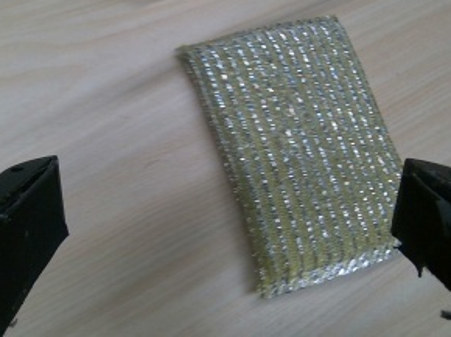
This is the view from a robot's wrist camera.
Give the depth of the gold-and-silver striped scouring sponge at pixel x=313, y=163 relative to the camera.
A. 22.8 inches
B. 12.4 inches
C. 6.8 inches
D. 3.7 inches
C
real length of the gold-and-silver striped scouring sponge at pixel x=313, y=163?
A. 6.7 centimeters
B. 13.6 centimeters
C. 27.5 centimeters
B
